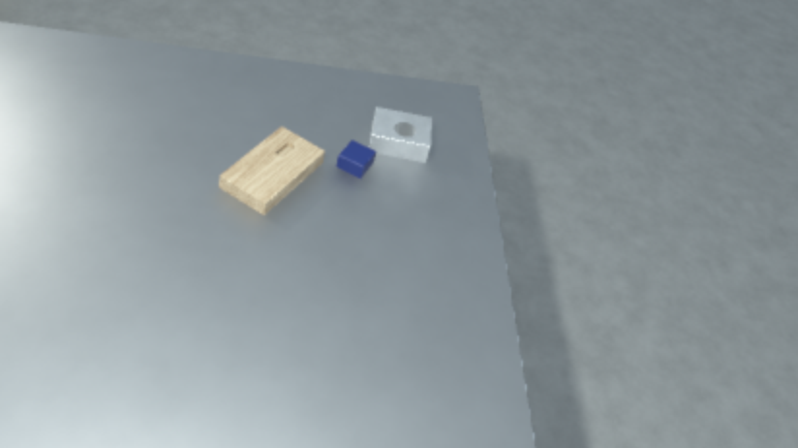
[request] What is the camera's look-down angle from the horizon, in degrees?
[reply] 46
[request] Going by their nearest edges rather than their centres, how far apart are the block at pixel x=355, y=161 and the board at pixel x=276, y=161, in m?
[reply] 0.016
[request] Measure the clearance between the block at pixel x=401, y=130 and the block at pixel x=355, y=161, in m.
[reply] 0.014
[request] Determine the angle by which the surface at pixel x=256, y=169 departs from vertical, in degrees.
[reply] 90
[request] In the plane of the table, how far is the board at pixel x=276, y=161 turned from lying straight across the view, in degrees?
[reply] 59
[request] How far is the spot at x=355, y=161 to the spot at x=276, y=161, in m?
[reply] 0.091
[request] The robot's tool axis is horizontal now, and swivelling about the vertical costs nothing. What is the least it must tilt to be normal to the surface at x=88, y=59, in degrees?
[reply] 90
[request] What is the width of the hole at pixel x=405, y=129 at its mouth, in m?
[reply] 0.027
